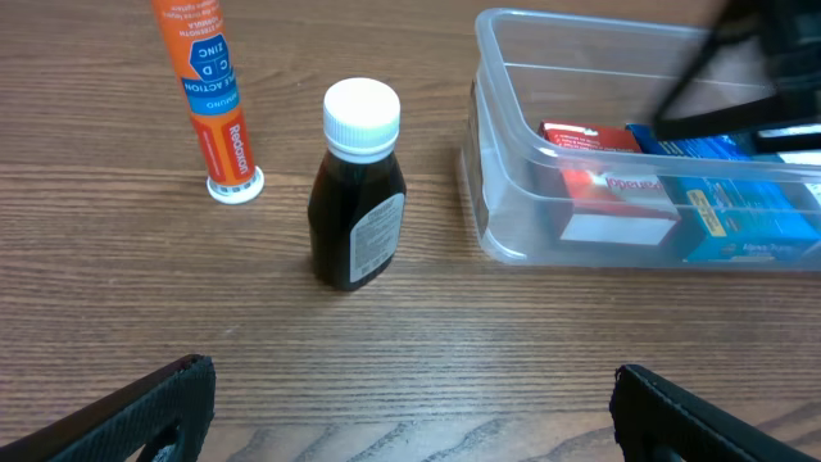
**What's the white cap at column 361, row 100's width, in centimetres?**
Best guess: 2.8 centimetres.

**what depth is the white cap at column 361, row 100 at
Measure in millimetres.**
Approximately 157 millimetres.

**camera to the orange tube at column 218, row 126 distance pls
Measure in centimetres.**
The depth is 21.6 centimetres.

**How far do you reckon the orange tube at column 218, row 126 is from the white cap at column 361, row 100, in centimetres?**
Roughly 10.1 centimetres.

